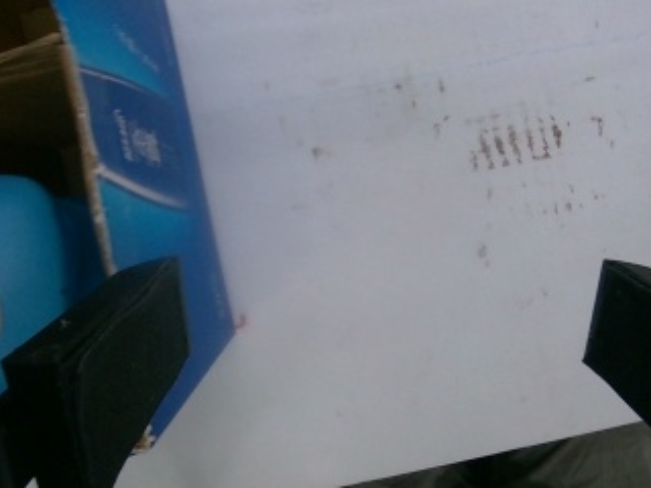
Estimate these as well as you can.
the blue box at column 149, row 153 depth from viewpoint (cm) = 21.9
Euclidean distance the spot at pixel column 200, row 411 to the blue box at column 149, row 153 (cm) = 20.7
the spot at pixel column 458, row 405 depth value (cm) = 34.0
